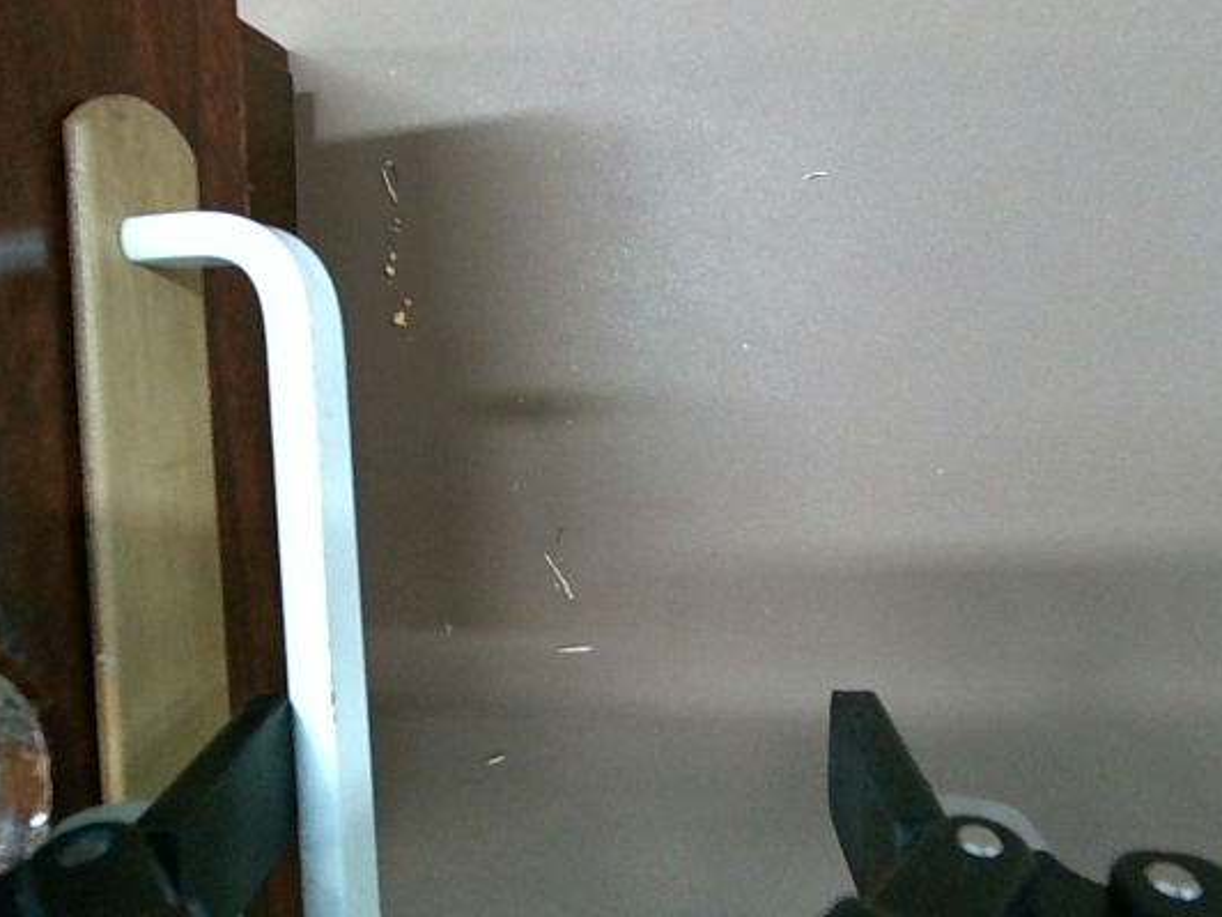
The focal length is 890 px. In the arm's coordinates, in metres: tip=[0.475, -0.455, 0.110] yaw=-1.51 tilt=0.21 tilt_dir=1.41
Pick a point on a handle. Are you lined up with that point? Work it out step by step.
Handle: pixel (320, 573)
Going straight down, the gripper lands at: (670, 556)
Gap right in the image ≈ -0.032 m
Gap up in the image ≈ 0.032 m
Image right, in the arm's axes = (cos(yaw), sin(yaw)) = (cos(-1.51), sin(-1.51)) = (0.061, -0.998)
Image up, in the arm's axes = (-sin(yaw), cos(yaw)) = (0.998, 0.061)
Move = gap right × image right + gap up × image up = -0.032 × (0.061, -0.998) + 0.032 × (0.998, 0.061) = (0.030, 0.034) m
New position = tip + move = (0.475, -0.455) + (0.030, 0.034) = (0.505, -0.421) m
Distance to move = √(0.030² + 0.034²) = 0.045 m
Lined up (within 0.02 m)? 0.045 ≥ 0.02, so no
